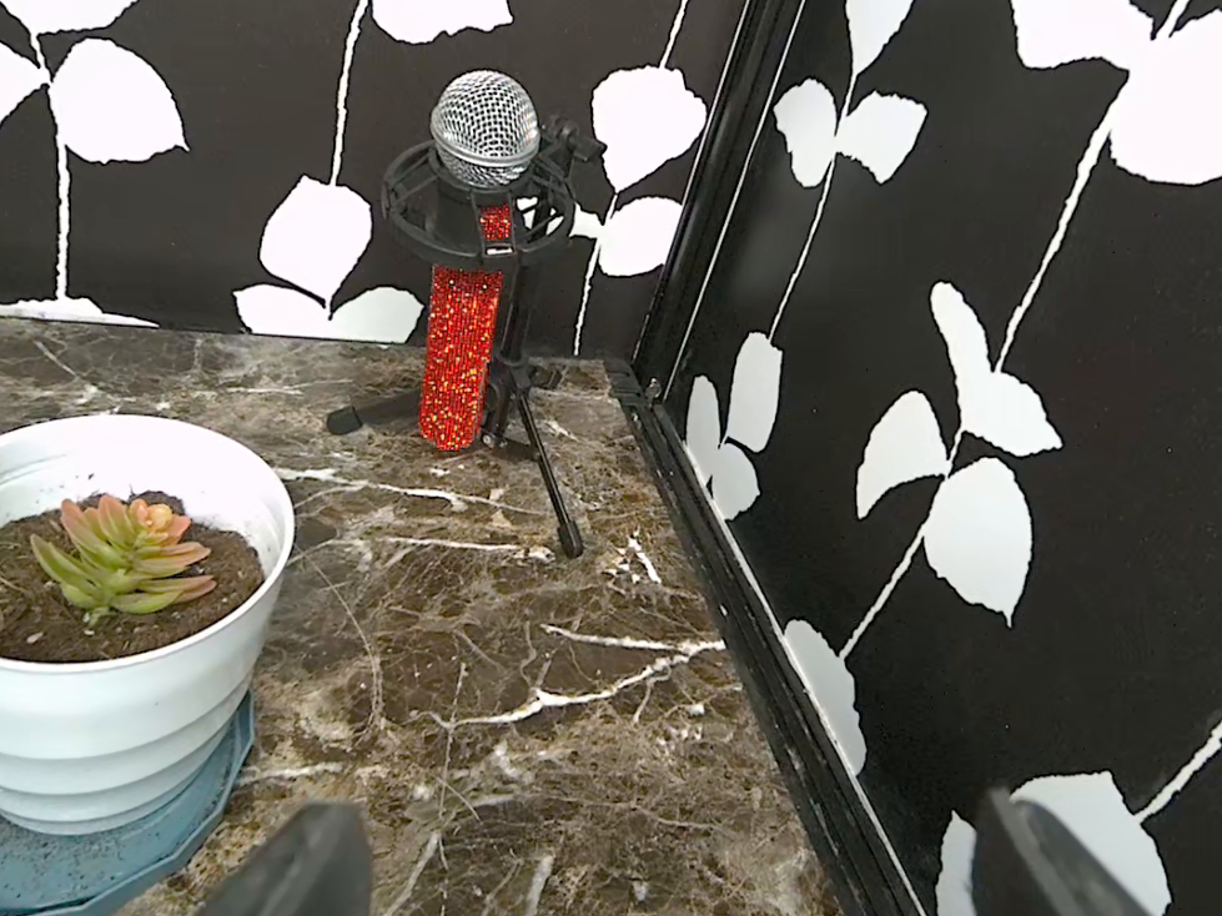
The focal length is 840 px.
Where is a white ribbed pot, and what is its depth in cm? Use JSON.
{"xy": [83, 741], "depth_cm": 29.1}
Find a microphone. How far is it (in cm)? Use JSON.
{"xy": [483, 122], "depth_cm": 39.1}
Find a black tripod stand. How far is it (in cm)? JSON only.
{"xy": [433, 211], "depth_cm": 42.1}
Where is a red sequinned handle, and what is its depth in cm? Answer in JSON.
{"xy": [449, 418], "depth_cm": 52.1}
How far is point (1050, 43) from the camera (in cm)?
43.8
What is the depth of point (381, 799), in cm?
39.0
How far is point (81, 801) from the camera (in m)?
0.315
